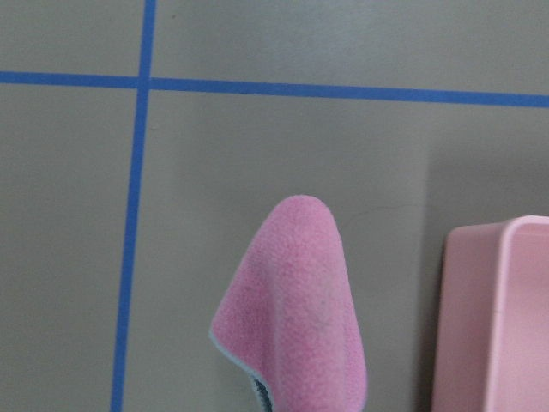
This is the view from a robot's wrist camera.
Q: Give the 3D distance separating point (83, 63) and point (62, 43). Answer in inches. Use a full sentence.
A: The real-world distance between point (83, 63) and point (62, 43) is approximately 1 in.
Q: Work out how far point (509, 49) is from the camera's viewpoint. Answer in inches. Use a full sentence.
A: Along the camera's viewing axis, point (509, 49) is 13 in out.
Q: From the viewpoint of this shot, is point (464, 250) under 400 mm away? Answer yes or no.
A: Yes.
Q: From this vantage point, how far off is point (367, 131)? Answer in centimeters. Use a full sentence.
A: The range from the camera to point (367, 131) is 33 cm.
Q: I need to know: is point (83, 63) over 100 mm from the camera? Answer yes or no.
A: Yes.
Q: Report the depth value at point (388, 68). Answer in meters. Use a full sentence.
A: Point (388, 68) appears at a camera distance of 0.33 m.
